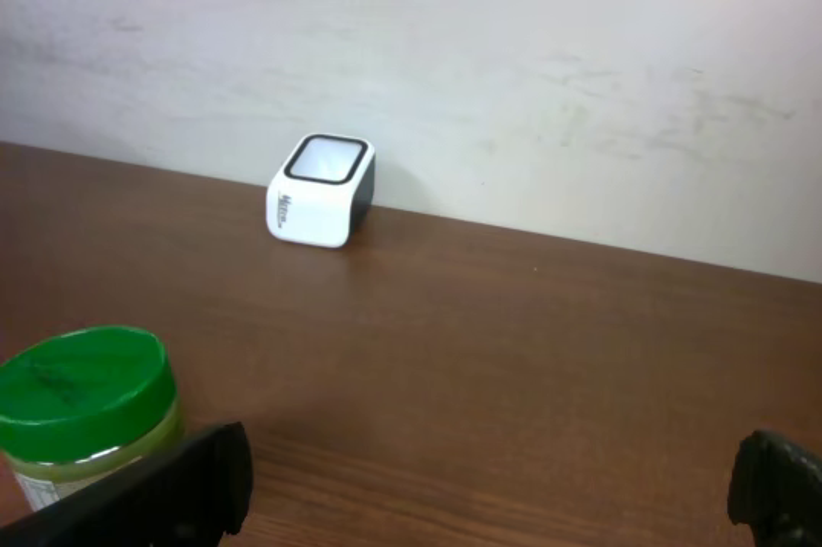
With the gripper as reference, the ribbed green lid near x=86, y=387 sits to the left.
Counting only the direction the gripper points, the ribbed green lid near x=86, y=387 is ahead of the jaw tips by 10.2 centimeters.
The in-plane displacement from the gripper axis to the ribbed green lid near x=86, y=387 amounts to 17.6 centimeters left and 6.4 centimeters down.
